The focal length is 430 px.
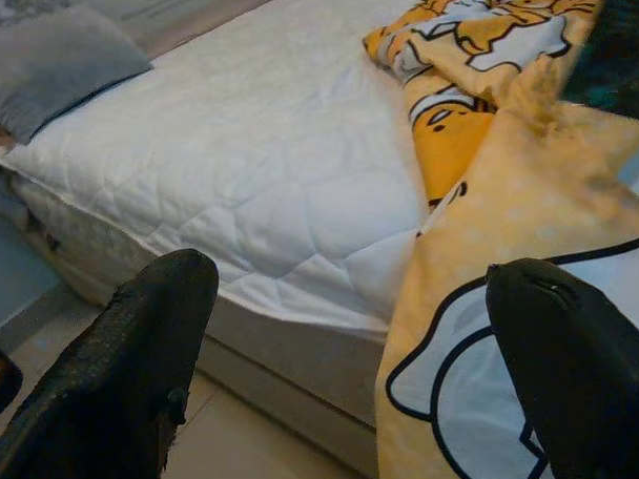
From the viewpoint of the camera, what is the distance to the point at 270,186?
1.646 feet

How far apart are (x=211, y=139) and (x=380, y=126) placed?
26.4 centimetres

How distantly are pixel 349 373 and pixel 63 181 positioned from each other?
644 millimetres

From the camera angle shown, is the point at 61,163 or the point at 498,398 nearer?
the point at 498,398

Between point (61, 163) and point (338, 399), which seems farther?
point (61, 163)

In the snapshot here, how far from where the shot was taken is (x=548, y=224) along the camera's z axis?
273 millimetres

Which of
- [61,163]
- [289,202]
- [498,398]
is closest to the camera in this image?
[498,398]

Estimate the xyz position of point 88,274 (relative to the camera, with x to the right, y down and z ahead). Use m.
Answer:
(-0.572, 0.088, 1.069)

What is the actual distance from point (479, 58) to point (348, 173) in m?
0.187

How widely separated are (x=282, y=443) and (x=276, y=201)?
23.48 inches

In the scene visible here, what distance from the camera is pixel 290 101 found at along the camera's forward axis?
2.211 ft

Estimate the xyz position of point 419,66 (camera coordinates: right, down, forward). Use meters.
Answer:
(0.119, -0.205, 0.513)

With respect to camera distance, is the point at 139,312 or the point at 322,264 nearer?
the point at 139,312

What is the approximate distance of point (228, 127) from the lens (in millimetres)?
658

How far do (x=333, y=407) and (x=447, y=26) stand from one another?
48.7cm

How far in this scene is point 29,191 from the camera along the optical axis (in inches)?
37.30

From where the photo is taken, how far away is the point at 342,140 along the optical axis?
0.528 m

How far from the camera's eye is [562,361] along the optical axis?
7.4 cm

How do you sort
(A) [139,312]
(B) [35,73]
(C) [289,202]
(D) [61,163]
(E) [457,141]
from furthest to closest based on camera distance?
(B) [35,73]
(D) [61,163]
(C) [289,202]
(E) [457,141]
(A) [139,312]

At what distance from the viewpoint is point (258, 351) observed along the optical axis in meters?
0.589

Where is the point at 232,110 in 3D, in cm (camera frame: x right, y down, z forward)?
(-14.1, -21.0, 70.8)

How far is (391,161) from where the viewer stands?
18.13 inches

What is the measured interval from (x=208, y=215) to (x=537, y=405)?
475 mm
